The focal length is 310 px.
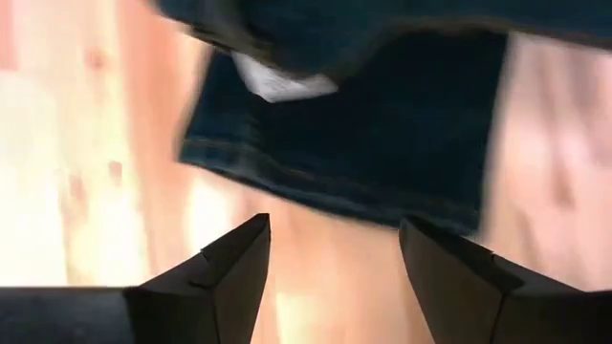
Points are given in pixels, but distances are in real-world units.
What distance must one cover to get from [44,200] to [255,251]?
238 millimetres

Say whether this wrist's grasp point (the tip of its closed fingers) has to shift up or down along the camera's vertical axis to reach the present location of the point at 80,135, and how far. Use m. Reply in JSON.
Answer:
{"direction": "up", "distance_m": 0.050}

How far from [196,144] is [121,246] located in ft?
0.304

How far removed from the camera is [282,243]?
0.763 ft

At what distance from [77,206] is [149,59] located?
0.413 feet

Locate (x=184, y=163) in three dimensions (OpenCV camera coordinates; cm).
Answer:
(-9.5, -0.8, 23.6)

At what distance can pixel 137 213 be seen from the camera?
0.755ft

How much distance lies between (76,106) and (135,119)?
0.152 feet

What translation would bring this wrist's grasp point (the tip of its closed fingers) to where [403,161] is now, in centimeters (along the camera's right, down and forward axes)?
(5.9, -2.9, 11.8)

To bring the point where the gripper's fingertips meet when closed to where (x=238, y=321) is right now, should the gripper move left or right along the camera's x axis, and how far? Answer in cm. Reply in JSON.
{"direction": "left", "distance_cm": 2.5}

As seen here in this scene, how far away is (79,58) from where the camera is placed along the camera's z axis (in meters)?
0.243

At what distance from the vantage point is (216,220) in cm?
23.1

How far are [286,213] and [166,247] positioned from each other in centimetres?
9.2

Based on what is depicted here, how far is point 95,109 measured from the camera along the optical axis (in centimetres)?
23.9

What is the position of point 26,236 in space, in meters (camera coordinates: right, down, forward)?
(-0.207, 0.045, 0.224)

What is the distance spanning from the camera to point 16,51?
0.242m

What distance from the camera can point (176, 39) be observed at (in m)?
0.250

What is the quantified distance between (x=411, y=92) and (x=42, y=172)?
0.931 feet

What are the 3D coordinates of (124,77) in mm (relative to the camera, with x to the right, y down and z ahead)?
(-146, -77, 243)

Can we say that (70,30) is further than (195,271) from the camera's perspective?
Yes

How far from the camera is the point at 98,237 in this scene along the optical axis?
0.744 feet

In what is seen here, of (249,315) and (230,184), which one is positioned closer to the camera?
(249,315)

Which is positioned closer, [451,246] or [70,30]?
[451,246]

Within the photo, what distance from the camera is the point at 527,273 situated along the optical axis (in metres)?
0.063

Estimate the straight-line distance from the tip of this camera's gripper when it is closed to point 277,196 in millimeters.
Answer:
129
